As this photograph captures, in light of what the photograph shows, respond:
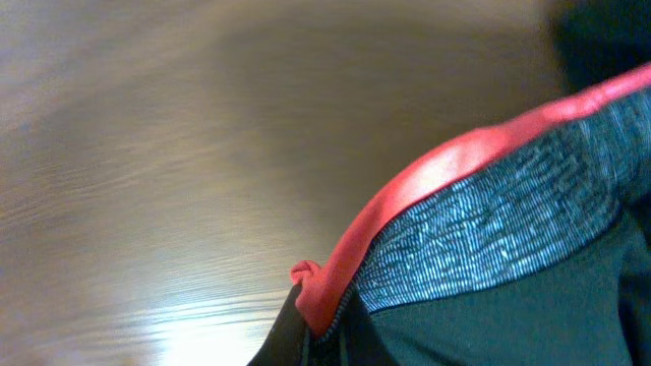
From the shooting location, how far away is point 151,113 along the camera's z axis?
33.2 centimetres

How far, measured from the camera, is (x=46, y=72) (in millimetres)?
356

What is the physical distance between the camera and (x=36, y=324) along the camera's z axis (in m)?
0.40

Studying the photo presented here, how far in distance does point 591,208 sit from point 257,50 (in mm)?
294

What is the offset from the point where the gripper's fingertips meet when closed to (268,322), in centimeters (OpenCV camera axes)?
(-5.4, 10.5, 23.2)

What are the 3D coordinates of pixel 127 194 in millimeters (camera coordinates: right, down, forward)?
(-207, 14, 349)

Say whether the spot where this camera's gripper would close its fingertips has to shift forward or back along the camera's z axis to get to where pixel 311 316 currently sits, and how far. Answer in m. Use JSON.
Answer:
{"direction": "back", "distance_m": 0.020}

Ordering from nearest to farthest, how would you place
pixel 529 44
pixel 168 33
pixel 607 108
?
pixel 607 108, pixel 529 44, pixel 168 33

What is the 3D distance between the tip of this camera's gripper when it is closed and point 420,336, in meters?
0.20

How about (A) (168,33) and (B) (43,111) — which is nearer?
(A) (168,33)

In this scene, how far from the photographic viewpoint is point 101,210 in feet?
1.18

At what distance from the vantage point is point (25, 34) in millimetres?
356

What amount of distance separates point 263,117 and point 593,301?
29.5 cm

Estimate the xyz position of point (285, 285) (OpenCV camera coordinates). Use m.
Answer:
(-0.036, 0.100, 0.318)

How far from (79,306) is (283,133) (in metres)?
0.32

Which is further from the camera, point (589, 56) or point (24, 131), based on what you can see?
point (24, 131)

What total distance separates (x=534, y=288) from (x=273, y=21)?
302 mm

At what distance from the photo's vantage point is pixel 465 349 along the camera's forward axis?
0.823ft

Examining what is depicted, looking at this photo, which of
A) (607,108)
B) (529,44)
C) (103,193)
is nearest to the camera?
(607,108)

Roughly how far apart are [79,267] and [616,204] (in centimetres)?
51.4

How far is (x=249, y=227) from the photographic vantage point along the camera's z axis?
1.052 feet

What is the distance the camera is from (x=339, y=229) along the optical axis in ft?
0.99

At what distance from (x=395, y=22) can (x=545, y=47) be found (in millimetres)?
116

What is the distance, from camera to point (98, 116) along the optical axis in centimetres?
34.7

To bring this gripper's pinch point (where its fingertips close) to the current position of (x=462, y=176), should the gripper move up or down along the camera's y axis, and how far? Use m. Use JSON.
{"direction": "up", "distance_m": 0.039}

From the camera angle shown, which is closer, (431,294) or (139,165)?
(431,294)

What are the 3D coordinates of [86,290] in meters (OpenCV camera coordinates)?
(-0.270, 0.125, 0.375)
